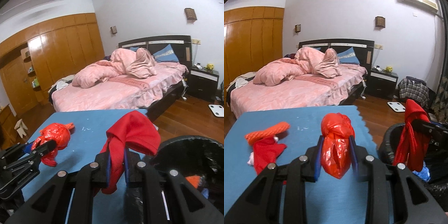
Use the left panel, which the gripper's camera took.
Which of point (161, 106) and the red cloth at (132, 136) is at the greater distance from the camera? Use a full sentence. Of point (161, 106) and the red cloth at (132, 136), the camera is farther from point (161, 106).
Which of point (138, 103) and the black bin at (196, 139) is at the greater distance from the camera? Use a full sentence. Of point (138, 103) and the black bin at (196, 139), the camera is farther from point (138, 103).
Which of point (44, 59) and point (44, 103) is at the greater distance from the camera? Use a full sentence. Of point (44, 59) and point (44, 103), the camera is farther from point (44, 103).
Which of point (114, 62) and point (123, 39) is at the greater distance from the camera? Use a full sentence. Of point (114, 62) and point (123, 39), the camera is farther from point (123, 39).
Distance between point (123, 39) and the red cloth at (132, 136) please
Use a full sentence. A straight line from point (123, 39) to the red cloth at (132, 136) would be 3.09 m long.
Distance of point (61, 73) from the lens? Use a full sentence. The distance between the lens and point (61, 73) is 2.79 m.
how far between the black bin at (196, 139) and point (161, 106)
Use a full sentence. The real-world distance between the black bin at (196, 139) and point (161, 106) is approximately 0.94 m.
